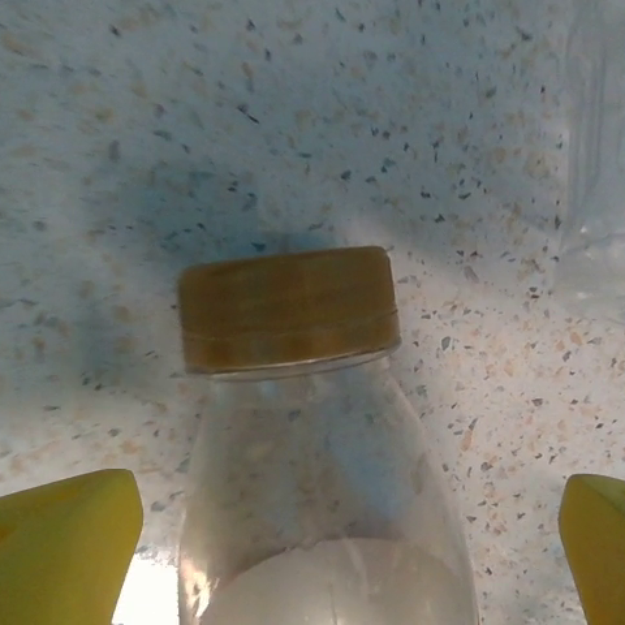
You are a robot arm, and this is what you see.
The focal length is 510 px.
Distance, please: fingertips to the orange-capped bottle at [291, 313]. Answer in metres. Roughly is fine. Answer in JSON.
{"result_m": 0.04}
